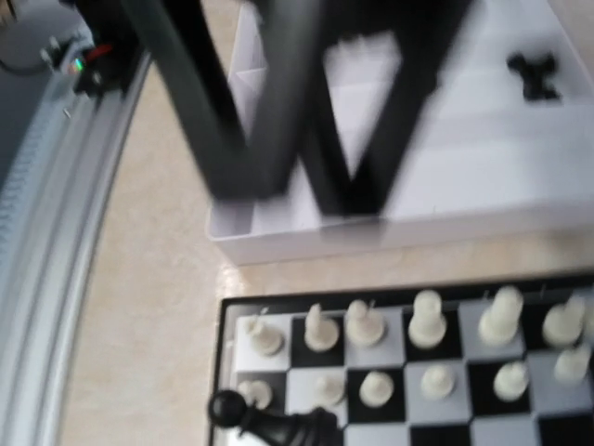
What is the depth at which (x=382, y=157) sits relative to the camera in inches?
4.51

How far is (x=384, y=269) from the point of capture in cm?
29.0

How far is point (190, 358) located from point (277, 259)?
8.4cm

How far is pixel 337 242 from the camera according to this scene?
290 millimetres

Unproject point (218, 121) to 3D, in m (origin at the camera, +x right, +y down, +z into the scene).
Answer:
(-0.013, -0.018, 0.084)

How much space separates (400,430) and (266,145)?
7.64 inches

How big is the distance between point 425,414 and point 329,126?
16.6 centimetres

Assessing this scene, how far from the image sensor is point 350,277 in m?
0.293

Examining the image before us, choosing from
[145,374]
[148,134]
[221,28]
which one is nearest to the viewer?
[145,374]

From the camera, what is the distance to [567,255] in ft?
0.864

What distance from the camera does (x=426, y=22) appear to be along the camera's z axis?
109mm

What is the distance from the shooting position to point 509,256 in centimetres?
27.3

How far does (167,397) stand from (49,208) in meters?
0.218

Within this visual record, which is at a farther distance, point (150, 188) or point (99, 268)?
point (150, 188)

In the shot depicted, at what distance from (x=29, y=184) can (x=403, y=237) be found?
0.352 m

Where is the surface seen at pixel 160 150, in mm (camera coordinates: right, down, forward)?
(-114, -62, 399)

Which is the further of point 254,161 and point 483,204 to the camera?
point 483,204

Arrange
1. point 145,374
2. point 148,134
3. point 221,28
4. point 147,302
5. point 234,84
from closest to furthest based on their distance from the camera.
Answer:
point 145,374
point 147,302
point 234,84
point 148,134
point 221,28

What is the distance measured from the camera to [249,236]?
284 mm

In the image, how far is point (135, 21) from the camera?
0.090 metres

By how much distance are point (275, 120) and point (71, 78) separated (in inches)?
20.21

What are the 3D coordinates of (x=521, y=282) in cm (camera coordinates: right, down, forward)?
(12.7, 3.3, 24.7)
